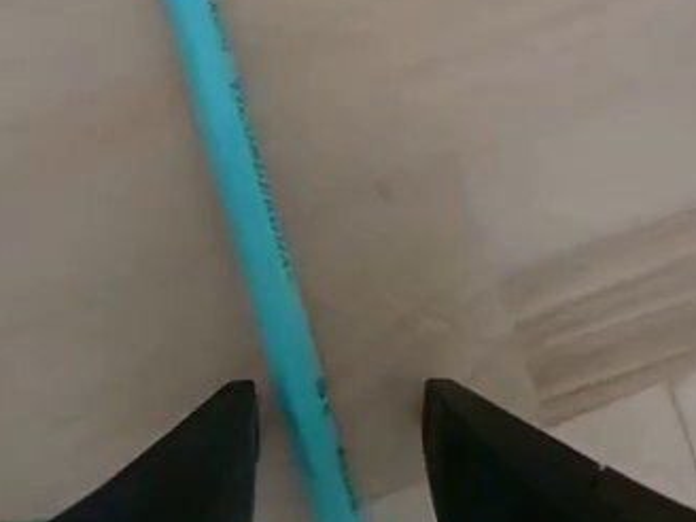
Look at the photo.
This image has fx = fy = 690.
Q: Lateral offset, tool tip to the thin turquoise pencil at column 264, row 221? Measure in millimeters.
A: My estimate is 11 mm to the left.
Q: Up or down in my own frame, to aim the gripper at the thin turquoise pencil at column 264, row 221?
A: It's up.
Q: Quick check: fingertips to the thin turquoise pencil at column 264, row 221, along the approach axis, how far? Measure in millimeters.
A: 6 mm ahead.
